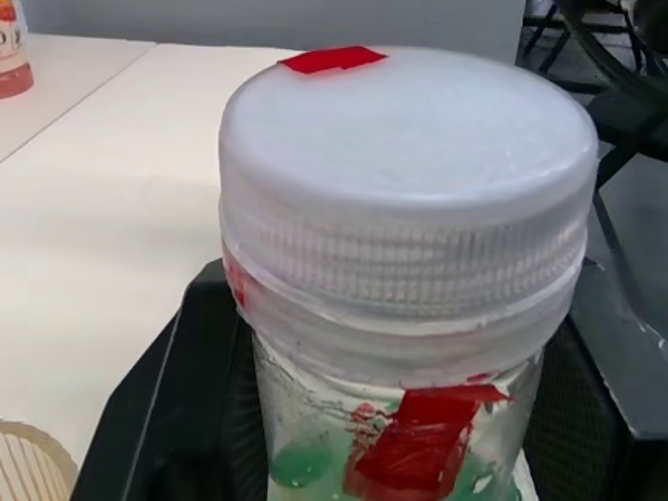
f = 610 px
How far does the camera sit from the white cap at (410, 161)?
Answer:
~5.5 centimeters
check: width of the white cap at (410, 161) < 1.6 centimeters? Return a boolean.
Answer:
false
